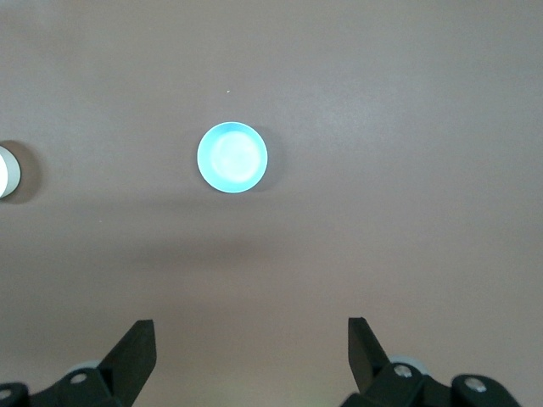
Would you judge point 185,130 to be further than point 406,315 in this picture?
No

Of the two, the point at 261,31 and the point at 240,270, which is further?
the point at 240,270

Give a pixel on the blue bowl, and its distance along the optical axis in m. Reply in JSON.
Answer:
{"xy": [233, 157], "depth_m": 0.596}

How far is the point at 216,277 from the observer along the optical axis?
0.640 metres

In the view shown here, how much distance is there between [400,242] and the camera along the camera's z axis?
616mm

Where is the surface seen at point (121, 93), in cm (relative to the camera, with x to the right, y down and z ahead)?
(-27.6, -20.2, 59.2)

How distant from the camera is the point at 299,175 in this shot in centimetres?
60.4

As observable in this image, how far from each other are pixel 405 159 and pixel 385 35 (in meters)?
0.218

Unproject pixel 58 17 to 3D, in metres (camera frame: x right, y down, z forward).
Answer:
(-0.379, -0.332, 0.575)

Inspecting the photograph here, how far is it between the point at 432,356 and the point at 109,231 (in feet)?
2.242

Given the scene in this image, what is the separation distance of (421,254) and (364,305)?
14.6 cm

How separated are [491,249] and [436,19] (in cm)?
42.5

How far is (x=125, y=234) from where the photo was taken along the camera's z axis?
2.079 ft

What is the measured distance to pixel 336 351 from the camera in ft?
2.149

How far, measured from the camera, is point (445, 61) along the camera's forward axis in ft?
1.845

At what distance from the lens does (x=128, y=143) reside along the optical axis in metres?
0.606

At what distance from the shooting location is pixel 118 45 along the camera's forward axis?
579 millimetres

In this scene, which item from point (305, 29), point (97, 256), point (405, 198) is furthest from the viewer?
point (97, 256)
